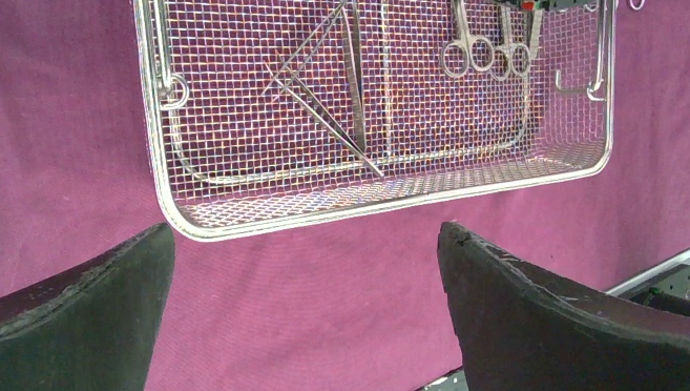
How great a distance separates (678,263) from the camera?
1.946ft

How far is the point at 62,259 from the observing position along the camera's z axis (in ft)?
0.794

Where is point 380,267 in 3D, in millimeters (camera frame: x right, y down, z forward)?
(27, 56, 357)

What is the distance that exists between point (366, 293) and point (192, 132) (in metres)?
0.179

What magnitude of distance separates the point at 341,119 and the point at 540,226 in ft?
0.796

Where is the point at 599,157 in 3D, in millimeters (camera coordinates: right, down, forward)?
(199, -31, 369)

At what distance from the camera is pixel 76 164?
9.41 inches

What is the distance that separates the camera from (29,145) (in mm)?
226

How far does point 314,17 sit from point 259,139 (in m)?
0.091

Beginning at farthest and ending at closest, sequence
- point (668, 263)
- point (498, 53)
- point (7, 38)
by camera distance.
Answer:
point (668, 263)
point (498, 53)
point (7, 38)

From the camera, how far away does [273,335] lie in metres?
0.317

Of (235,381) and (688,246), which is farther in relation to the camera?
(688,246)

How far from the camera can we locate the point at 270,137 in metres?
0.294

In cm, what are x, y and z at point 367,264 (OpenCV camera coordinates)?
(1.6, 5.2, 35.0)

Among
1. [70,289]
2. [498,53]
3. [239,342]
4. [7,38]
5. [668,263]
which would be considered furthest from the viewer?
[668,263]

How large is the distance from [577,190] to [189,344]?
1.289 feet

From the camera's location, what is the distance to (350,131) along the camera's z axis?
0.324 m

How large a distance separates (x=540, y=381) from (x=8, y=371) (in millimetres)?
91

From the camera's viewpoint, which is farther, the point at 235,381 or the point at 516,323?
the point at 235,381

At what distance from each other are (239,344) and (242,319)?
1.8 centimetres

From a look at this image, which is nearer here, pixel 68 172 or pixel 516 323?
pixel 516 323

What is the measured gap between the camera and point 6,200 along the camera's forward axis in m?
0.224

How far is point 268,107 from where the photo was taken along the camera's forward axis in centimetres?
29.1
